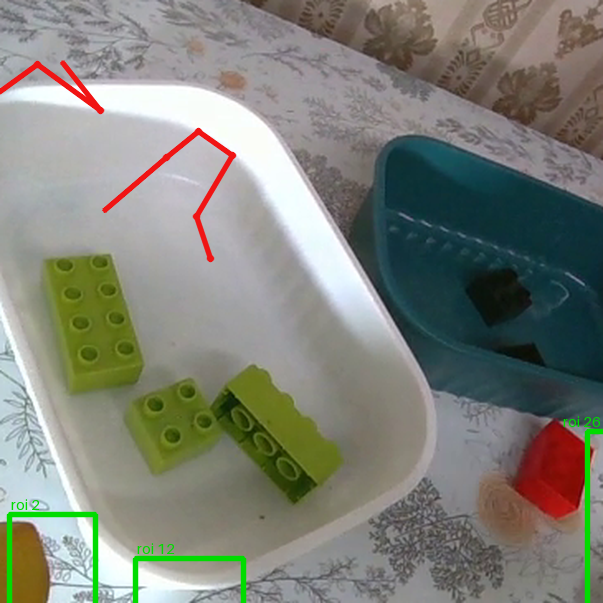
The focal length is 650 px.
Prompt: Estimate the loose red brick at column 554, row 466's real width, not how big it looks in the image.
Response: Around 37 mm across.

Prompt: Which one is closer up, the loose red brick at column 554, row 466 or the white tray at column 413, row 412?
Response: Should be the white tray.

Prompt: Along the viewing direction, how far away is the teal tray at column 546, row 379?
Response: Depth: 350 mm.

